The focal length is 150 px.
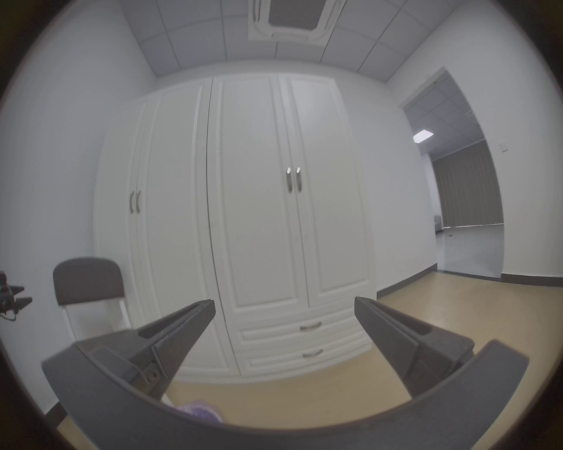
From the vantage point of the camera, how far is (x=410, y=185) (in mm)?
1403

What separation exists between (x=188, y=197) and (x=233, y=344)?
0.72 m

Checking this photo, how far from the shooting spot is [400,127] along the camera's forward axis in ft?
4.81

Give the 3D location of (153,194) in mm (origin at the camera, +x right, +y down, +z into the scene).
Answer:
(-610, -147, 583)

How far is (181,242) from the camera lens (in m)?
0.59

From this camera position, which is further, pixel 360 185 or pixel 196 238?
pixel 360 185

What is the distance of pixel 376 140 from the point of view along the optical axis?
53.51 inches

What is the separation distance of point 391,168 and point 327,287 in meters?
1.51

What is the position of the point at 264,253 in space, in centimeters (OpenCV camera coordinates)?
(-7.1, 12.0, 64.4)

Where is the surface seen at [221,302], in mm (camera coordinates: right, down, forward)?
(-266, 340, 605)

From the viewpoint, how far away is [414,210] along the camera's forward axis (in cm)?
139.2

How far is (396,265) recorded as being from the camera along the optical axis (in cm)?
131.8

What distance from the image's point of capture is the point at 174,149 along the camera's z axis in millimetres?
606

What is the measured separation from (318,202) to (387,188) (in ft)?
3.80

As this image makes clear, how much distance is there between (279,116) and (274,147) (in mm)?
195

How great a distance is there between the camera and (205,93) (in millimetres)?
634

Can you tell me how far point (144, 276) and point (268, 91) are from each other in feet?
3.83

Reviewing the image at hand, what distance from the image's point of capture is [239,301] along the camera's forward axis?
617 mm

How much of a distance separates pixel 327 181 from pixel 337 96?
60.6 centimetres
